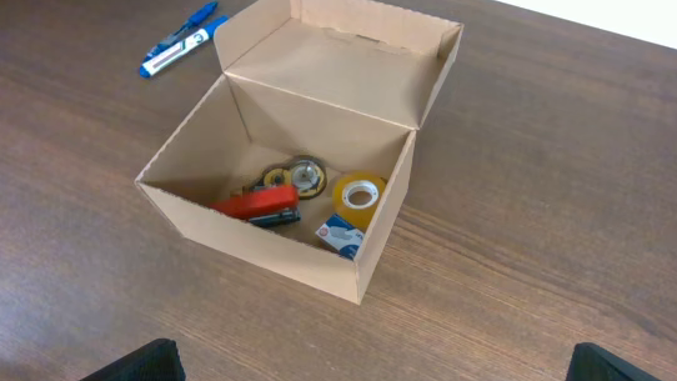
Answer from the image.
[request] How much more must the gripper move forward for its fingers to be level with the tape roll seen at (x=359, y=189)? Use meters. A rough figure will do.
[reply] 0.32
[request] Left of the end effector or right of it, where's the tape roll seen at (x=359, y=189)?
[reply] left
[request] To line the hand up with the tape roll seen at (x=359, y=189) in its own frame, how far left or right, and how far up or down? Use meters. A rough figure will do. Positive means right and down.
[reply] [-0.02, 0.08]
